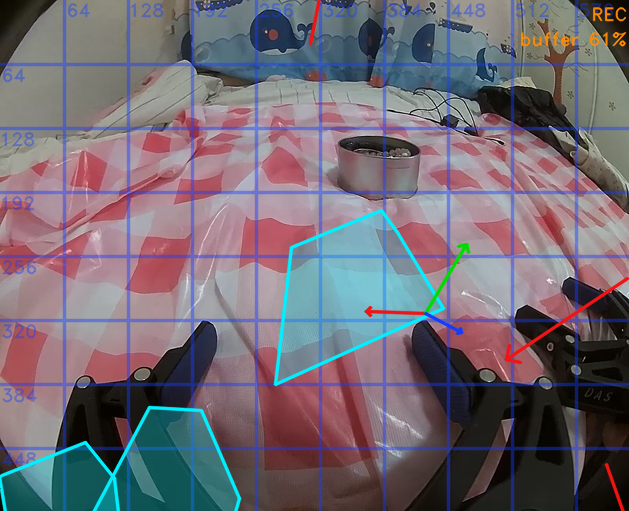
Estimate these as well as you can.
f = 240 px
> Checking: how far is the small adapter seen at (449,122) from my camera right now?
~60.0 centimeters
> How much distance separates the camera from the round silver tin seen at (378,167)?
~22.5 centimeters
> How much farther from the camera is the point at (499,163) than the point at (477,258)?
~15.4 centimeters
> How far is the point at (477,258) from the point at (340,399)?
~15.9 centimeters
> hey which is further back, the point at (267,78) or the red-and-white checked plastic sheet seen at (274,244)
The point at (267,78)
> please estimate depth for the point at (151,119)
~46.4 centimeters
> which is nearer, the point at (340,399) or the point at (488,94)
The point at (340,399)
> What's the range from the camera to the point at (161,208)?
~20.1 centimeters
